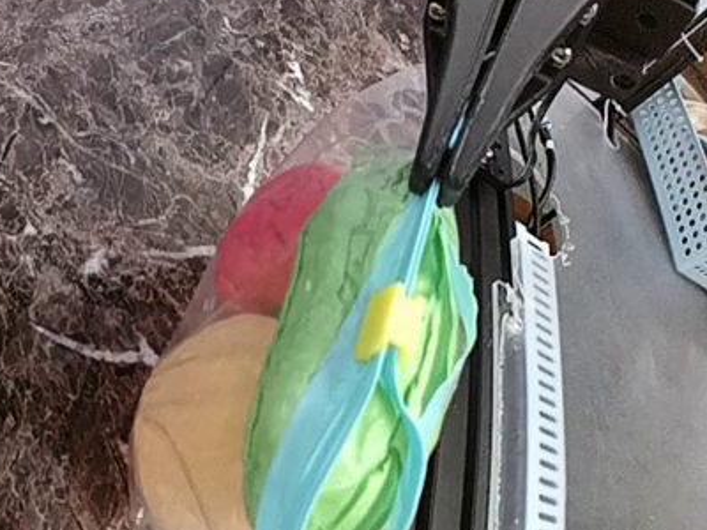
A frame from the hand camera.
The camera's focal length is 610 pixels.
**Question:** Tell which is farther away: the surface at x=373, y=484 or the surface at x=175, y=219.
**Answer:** The surface at x=175, y=219 sits farther back.

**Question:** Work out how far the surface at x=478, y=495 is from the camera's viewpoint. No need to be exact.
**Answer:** I'd say 30 cm.

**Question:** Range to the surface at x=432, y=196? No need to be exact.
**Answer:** Depth: 13 cm.

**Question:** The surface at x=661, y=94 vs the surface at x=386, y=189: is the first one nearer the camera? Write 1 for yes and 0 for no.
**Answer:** 0

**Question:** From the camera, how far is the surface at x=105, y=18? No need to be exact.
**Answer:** Around 30 cm.

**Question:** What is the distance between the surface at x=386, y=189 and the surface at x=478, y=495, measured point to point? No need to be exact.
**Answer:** About 21 cm apart.

